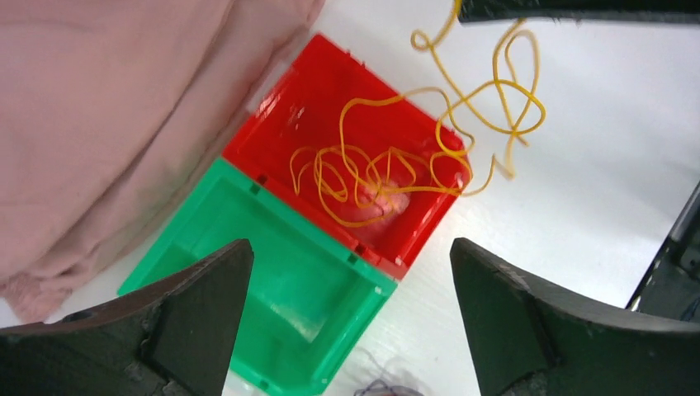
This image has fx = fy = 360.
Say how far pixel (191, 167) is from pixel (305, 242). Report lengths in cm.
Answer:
12.1
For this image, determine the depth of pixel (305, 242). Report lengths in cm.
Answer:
33.6
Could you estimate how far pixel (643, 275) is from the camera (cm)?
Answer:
38.4
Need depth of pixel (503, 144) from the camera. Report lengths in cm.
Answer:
36.3
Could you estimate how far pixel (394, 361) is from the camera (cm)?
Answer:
34.9
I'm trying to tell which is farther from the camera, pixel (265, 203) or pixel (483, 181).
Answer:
pixel (483, 181)
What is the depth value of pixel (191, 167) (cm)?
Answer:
31.0
